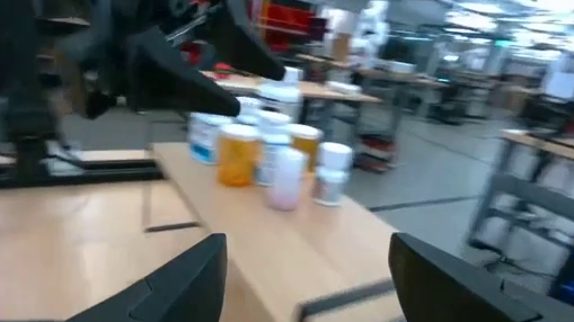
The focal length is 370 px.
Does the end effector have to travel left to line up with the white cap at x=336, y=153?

no

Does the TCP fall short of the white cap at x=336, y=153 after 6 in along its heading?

yes

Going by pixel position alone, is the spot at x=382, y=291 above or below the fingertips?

below

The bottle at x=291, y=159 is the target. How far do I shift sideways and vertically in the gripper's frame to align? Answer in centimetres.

right by 0.9 / down by 5.5

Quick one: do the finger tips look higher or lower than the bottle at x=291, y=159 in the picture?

lower

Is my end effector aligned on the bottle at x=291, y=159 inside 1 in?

no

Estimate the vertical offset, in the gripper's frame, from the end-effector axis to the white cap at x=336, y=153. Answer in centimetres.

down by 5.5

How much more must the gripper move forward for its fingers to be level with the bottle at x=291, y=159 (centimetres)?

26.9

